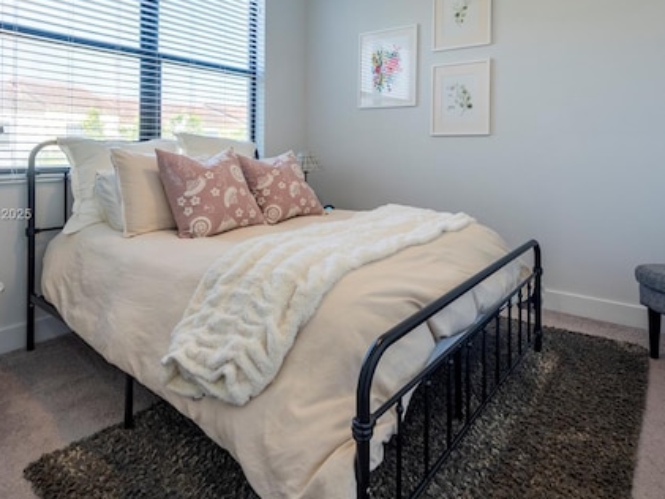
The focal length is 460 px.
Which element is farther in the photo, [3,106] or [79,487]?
[3,106]

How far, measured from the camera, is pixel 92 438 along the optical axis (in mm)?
1651

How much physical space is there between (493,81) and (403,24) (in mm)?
821

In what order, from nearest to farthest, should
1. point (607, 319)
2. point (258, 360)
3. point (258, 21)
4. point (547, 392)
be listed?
point (258, 360) → point (547, 392) → point (607, 319) → point (258, 21)

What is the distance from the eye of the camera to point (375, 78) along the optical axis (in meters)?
3.42

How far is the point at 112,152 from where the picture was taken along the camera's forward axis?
6.92 feet

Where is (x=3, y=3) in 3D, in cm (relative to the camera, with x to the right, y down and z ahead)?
(-160, -120, 215)

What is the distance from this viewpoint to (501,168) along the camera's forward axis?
9.77 feet

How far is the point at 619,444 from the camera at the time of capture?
64.3 inches

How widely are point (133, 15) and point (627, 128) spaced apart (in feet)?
9.79

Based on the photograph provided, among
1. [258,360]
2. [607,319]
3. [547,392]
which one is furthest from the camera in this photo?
[607,319]

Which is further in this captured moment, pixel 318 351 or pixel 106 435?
pixel 106 435

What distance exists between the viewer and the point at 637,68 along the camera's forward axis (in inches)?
96.7

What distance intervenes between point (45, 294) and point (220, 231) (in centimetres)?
93

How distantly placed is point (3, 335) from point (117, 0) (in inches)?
76.9

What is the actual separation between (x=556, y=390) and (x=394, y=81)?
235cm

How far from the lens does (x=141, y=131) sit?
2.85 metres

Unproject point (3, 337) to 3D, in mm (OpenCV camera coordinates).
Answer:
(-1654, 434, 2352)

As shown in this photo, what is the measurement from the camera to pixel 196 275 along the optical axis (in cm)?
150

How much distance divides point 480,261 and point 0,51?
2460 mm

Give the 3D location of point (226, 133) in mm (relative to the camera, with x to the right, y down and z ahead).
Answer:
(-798, -882, 3396)

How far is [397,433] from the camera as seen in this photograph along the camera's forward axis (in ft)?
3.86

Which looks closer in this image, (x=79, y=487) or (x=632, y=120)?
(x=79, y=487)
